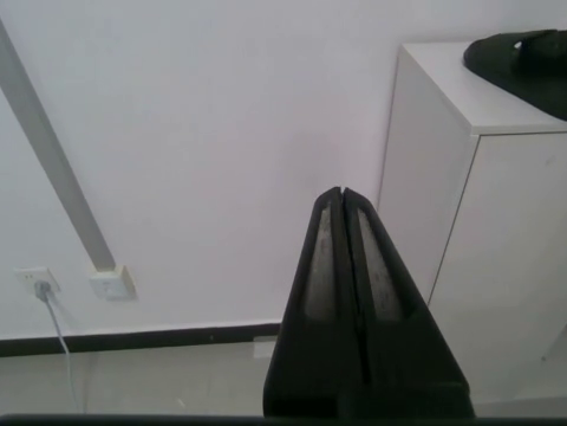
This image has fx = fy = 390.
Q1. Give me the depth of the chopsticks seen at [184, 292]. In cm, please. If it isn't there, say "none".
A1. none

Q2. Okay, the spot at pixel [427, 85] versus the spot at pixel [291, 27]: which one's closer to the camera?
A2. In the comparison between the spot at pixel [427, 85] and the spot at pixel [291, 27], the closer to the camera is the spot at pixel [427, 85].

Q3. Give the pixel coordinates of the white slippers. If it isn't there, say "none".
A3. none

